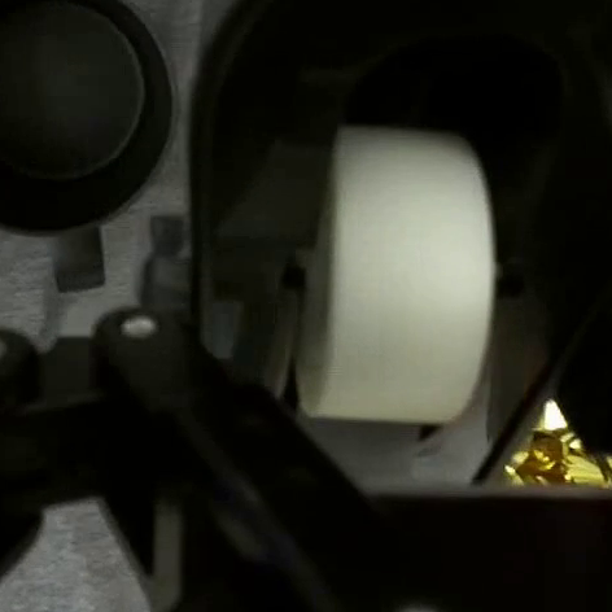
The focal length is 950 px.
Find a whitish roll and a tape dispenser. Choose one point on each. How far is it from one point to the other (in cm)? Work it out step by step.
Whitish roll: at (398, 279), depth ≈ 11.8 cm
Tape dispenser: at (464, 27), depth ≈ 10.4 cm
Difference in the image plane ≈ 2.9 cm
Depth difference = 11.8 − 10.4 = 1.4 cm
Distance = √(difference in the image plane² + depth difference²) = √(2.9² + 1.4²) = 3.2 cm
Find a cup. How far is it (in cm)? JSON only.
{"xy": [49, 92], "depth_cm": 38.0}
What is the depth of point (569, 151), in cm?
11.5
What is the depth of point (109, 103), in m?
0.39
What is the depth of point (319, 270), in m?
0.12
